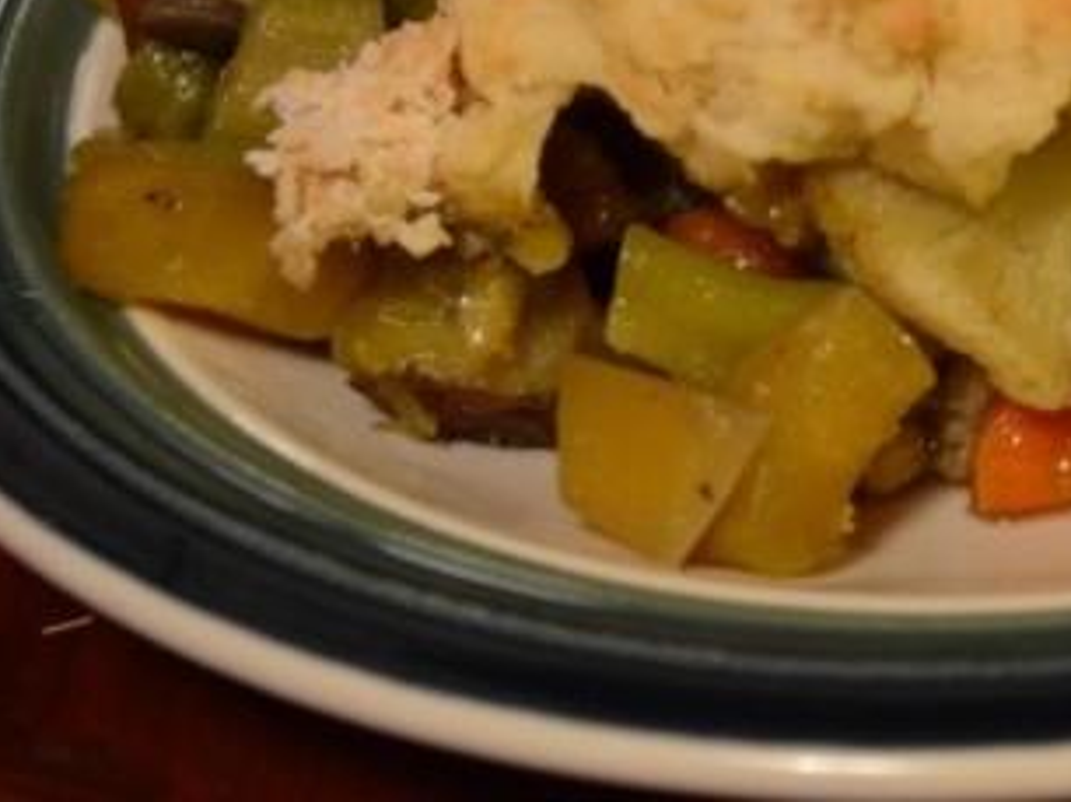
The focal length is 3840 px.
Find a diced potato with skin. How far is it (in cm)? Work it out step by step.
Position in the image: (190, 239)
Endpoints: (64, 187), (344, 306)
Size in pixels = √((344 − 64)² + (306 − 187)²) = 304 px
Real size ≈ 3.5 cm
Depth = focal length × real size / size in pixels = 3840 × 3.5 / 304 = 44.2 cm
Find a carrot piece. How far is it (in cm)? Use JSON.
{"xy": [1051, 457], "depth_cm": 41.9}
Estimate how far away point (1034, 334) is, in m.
0.41
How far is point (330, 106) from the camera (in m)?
0.42
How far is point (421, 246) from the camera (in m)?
0.42
